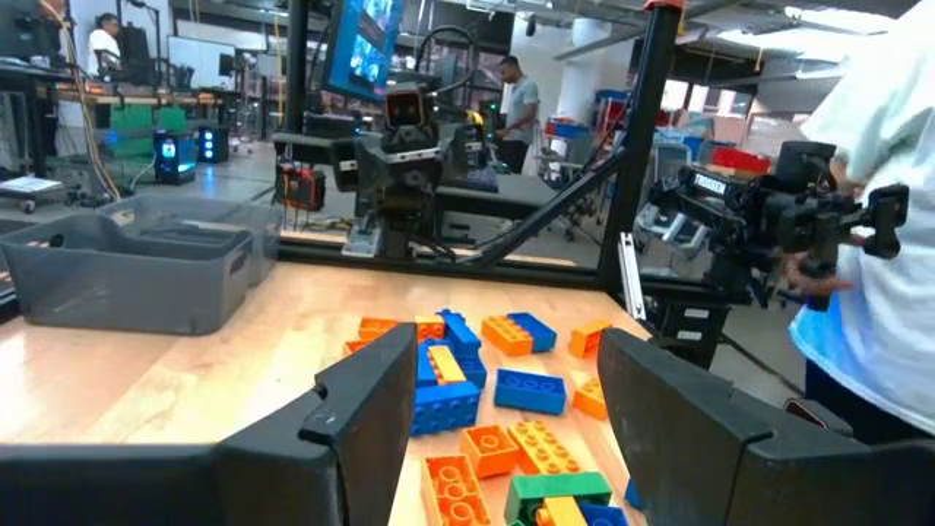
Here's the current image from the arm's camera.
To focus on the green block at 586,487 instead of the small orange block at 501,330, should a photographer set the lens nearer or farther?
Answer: nearer
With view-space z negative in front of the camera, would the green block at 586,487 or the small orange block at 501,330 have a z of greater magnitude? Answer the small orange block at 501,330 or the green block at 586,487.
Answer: the small orange block
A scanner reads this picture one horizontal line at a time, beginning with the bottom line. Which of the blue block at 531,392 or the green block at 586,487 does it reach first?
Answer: the green block
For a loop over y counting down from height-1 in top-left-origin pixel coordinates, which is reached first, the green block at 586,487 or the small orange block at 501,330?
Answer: the green block
